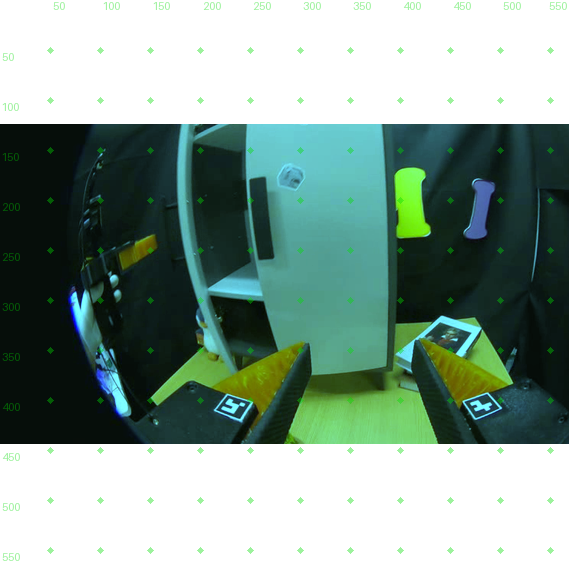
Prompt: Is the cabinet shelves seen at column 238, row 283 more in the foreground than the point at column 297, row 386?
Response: nope

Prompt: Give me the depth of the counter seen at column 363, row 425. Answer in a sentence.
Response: Seen from the camera, the counter seen at column 363, row 425 lies at a depth of 42.0 centimetres.

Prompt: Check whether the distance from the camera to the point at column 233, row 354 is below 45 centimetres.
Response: nope

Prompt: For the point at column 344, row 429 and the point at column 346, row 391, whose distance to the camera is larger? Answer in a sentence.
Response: Depth comparison of the point at column 344, row 429 and the point at column 346, row 391: the farther is the point at column 346, row 391.

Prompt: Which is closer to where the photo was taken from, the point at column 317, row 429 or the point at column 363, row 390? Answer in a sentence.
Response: Of the point at column 317, row 429 and the point at column 363, row 390, the lower depth value goes to the point at column 317, row 429.

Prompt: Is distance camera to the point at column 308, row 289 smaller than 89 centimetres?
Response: yep

